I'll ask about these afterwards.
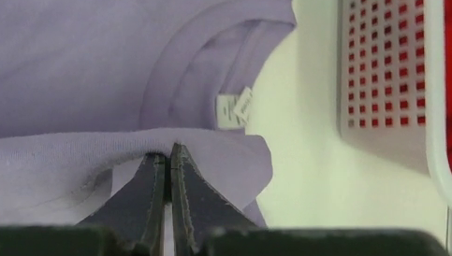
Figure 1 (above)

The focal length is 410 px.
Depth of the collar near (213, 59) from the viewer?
28.8 centimetres
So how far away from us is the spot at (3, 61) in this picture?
21.5 centimetres
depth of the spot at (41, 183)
16.8 centimetres
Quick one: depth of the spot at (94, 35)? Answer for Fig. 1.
24.3 centimetres
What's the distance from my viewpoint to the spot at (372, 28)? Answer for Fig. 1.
30.6 centimetres
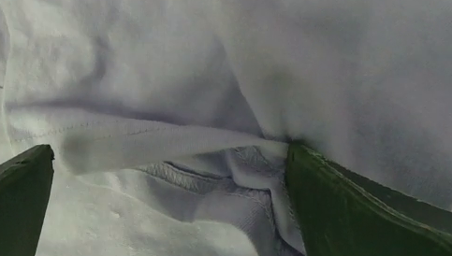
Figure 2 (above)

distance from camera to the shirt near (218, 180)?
16.0 centimetres
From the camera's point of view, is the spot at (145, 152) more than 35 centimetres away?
nope
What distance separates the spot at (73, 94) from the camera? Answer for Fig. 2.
16.2 centimetres
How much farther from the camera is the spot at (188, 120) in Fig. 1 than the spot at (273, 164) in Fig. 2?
12.4 centimetres
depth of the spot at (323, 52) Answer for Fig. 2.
13.7 centimetres
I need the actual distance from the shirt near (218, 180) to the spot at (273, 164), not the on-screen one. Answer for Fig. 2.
2.3 centimetres
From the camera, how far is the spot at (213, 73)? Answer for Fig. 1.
28.8 centimetres
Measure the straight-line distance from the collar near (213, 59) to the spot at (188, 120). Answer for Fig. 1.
4.9 centimetres
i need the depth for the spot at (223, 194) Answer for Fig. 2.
15.8 centimetres
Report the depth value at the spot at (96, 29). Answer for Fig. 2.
15.3 centimetres
